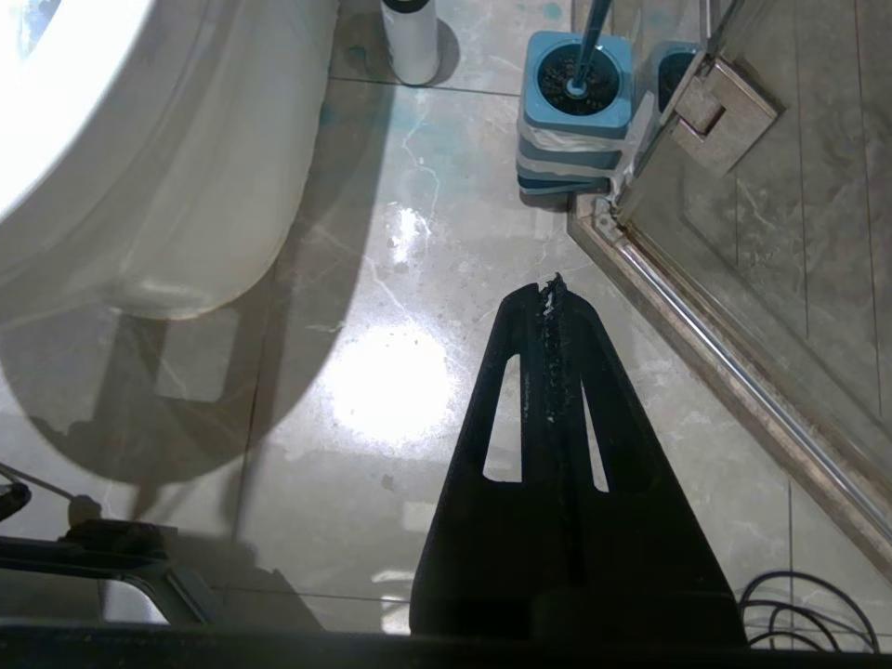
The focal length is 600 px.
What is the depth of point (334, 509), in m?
0.605
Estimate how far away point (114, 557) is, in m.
0.433
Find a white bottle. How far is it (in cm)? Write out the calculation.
Pixel: (412, 37)
Edges: (387, 43), (437, 40)
Size in pixels = sqrt((437 - 387)^2 + (43 - 40)^2) = 50 px
Physical size: about 5.6 cm
Distance = focal length * physical size / size in pixels = 600 * 5.6 / 50 = 67.2 cm
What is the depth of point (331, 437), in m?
0.623
